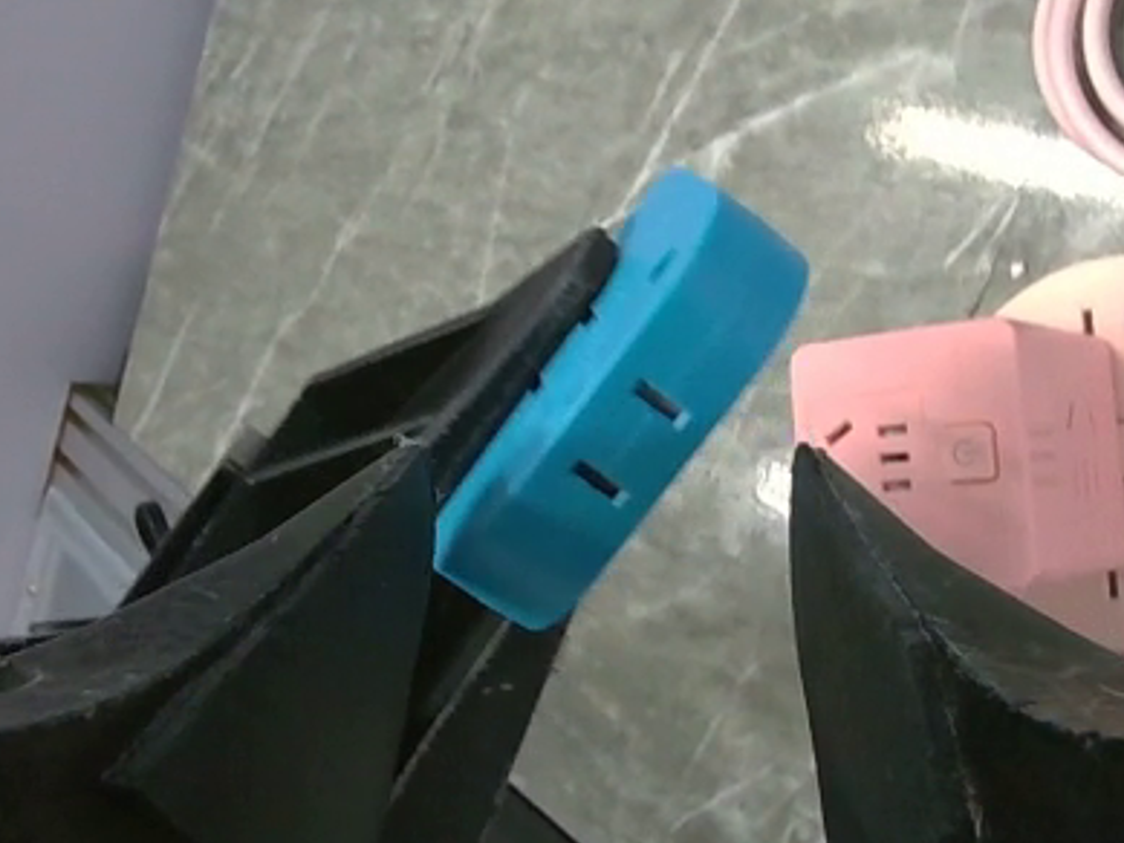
If this photo were converted to a disparity image with closer points shown lighter, which would be lighter, the pink cube @ (986, 446) or the plug? -> the plug
To bring the plug horizontally closer to the pink cube @ (986, 446), is moving it rightward in the image the wrong way? -> no
The arm must reach the pink cube @ (986, 446), starting from the plug; which direction across the image is that, right or left? -> right
